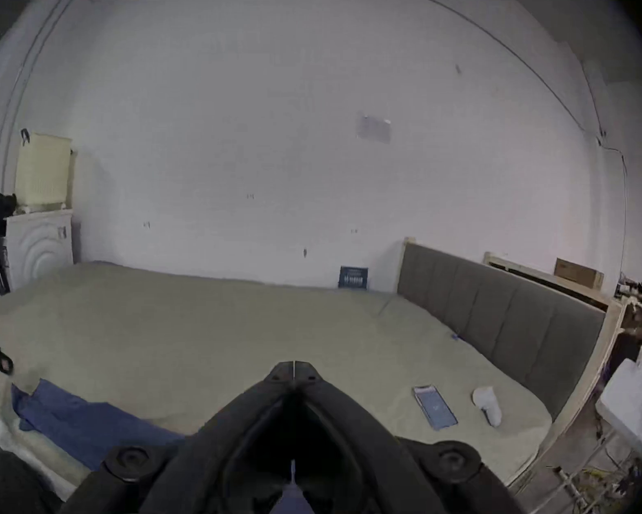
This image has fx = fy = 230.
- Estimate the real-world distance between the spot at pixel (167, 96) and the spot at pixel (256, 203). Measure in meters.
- 0.93 meters.
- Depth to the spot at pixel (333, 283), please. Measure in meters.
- 1.39 meters.
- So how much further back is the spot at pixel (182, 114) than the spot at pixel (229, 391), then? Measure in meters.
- 0.60 meters.
